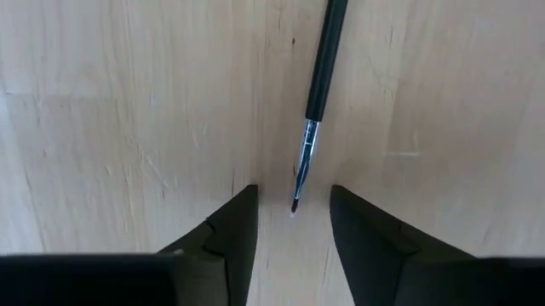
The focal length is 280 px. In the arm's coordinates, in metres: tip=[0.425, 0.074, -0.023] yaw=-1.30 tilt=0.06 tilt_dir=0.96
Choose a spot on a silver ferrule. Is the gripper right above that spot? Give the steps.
Silver ferrule: at (307, 151)
Where the gripper would land: (297, 198)
Gap right in the picture ≈ 0.001 m
Gap up in the picture ≈ 0.023 m
Picture right, in the arm's axes = (cos(yaw), sin(yaw)) = (cos(-1.30), sin(-1.30)) = (0.267, -0.964)
Picture up, in the arm's axes = (-sin(yaw), cos(yaw)) = (0.964, 0.267)
Move = gap right * picture right + gap up * picture up = 0.001 * (0.267, -0.964) + 0.023 * (0.964, 0.267) = (0.022, 0.005) m
New position = tip + move = (0.425, 0.074) + (0.022, 0.005) = (0.447, 0.079) m
Distance to move = sqrt(0.022^2 + 0.005^2) = 0.023 m
Lined up (within 0.02 m)? 0.023 >= 0.02, so no
